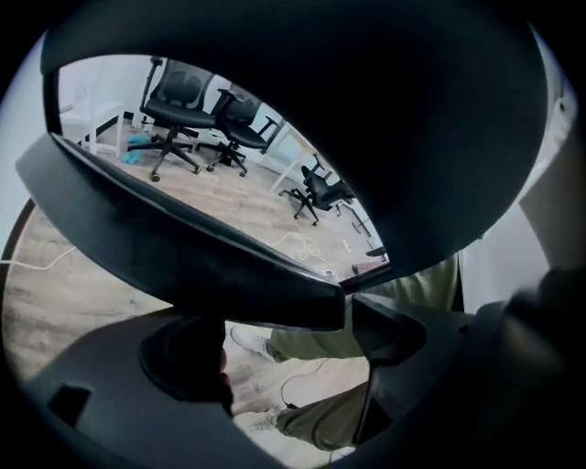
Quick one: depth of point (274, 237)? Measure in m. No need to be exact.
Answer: Looks like 1.27 m.
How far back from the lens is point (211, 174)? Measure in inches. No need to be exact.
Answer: The camera is 47 in from point (211, 174).
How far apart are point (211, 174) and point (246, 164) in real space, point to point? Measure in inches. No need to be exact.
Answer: Roughly 28 in in a straight line.
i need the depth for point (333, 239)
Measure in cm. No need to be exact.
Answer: I'd say 215 cm.
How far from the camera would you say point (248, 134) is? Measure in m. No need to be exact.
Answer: Depth: 1.24 m.
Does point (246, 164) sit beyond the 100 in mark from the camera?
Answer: no
